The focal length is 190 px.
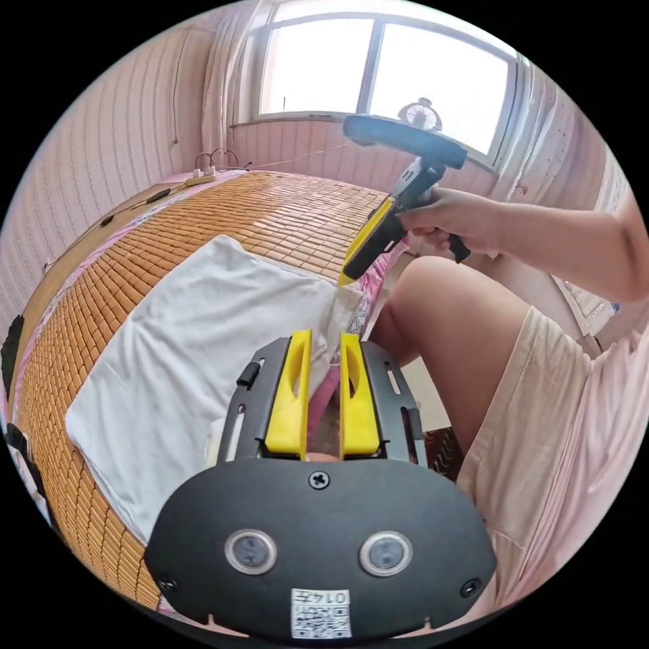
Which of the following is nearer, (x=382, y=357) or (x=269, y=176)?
(x=382, y=357)

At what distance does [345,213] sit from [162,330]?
0.570 meters

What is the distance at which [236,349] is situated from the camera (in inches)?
9.29

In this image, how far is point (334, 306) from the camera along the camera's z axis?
0.306 m

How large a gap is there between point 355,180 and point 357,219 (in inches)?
41.19

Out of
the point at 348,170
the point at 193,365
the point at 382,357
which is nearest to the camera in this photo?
the point at 382,357

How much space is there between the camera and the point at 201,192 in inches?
25.60

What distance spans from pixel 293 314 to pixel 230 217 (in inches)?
17.42

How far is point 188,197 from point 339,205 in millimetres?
721

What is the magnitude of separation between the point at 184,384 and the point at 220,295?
0.510 ft

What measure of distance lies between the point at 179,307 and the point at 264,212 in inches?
15.74

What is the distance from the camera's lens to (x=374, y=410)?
73 mm

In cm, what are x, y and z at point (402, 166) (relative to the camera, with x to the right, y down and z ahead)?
(52.5, -112.6, 94.9)

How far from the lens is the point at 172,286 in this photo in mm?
288

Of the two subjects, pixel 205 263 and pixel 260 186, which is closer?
pixel 205 263

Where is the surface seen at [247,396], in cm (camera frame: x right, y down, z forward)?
(-3.3, 2.8, 7.5)

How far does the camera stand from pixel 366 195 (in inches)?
27.25

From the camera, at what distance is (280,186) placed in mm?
673

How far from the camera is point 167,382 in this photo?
19.4 cm

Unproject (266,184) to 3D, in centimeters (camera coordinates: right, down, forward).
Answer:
(-27.0, -66.4, 69.0)

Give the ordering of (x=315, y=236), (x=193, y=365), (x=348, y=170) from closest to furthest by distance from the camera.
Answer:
1. (x=193, y=365)
2. (x=315, y=236)
3. (x=348, y=170)

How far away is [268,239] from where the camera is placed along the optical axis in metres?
0.403

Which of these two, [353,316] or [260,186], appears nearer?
[353,316]
